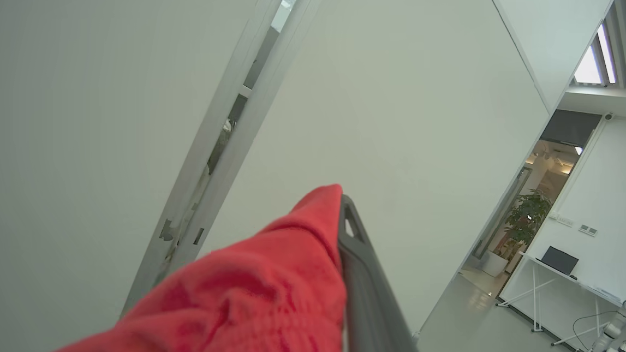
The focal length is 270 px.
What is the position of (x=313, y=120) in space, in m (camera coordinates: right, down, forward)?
(0.001, -0.096, 0.462)

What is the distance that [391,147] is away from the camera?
55.9 cm

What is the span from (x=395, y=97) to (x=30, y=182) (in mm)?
568

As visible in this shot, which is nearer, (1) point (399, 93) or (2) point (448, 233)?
(1) point (399, 93)

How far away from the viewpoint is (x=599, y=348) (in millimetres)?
1238

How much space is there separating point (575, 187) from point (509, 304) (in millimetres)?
1221

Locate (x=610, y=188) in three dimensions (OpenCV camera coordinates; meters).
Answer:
(2.393, 0.100, 1.927)

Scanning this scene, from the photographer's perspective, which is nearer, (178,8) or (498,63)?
(178,8)

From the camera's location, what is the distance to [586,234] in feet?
6.528

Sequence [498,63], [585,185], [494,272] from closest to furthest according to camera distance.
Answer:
[498,63], [585,185], [494,272]

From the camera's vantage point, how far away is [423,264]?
0.794 meters

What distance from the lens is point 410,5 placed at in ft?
1.470

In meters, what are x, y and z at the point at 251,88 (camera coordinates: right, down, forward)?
(-0.091, -0.131, 0.400)

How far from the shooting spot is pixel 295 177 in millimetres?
492

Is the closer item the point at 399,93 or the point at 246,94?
the point at 246,94

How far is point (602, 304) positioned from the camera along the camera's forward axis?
1.863m

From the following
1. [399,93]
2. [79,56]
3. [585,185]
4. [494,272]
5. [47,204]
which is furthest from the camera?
[494,272]

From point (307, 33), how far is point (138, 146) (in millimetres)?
292

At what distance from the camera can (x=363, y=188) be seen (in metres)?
0.573

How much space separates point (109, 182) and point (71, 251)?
0.385 feet

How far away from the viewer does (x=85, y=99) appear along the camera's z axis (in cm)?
32.3

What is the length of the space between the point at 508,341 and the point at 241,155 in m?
2.334

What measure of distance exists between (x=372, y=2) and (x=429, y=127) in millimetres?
286
